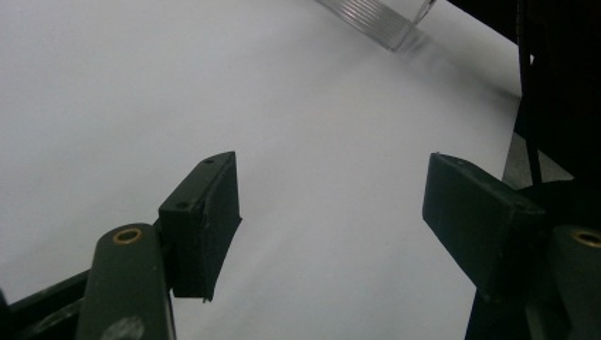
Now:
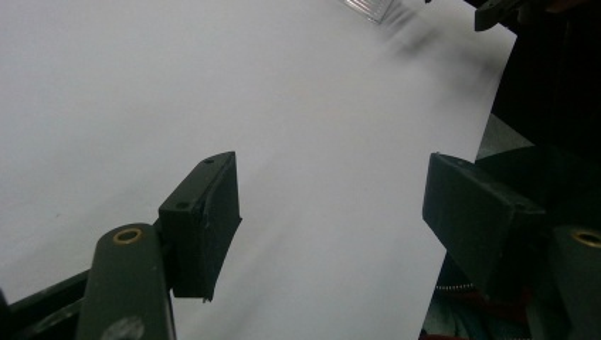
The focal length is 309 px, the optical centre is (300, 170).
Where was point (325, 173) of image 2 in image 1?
[345, 227]
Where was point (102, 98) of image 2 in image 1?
[117, 154]
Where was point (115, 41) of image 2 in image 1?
[129, 88]
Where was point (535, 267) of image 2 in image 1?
on the gripper
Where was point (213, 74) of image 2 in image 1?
[228, 119]
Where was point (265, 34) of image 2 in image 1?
[280, 71]
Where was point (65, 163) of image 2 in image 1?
[80, 231]
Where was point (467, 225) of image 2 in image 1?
on the gripper
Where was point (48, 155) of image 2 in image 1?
[63, 222]
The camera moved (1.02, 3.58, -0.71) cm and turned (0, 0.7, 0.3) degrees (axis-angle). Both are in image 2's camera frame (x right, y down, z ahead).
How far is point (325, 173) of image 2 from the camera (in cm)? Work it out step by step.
In image 1: (345, 227)
Lens distortion: small
With the camera's turn undone = (345, 227) rotated by (0, -0.7, -0.3) degrees = (341, 227)
Disparity in y = 227 − 173 = 54 px
Pixels from centre = 227 − 170 = 57 px
Depth = (focal length × move down − pixels from centre × move ahead) / disparity = (309 × 3.58 − 57 × (-0.71)) / 54 = (1106.22 − (-40.47)) / 54 = 1146.69 / 54 = 21.2 cm
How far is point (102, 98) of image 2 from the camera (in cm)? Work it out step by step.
In image 1: (117, 154)
Lens distortion: small
With the camera's turn undone = (117, 154) rotated by (0, -0.7, -0.3) degrees = (112, 155)
Disparity in y = 155 − 98 = 57 px
Pixels from centre = 155 − 170 = -15 px
Depth = (focal length × move down − pixels from centre × move ahead) / disparity = (309 × 3.58 − (-15) × (-0.71)) / 57 = (1106.22 − 10.65) / 57 = 1095.57 / 57 = 19.2 cm
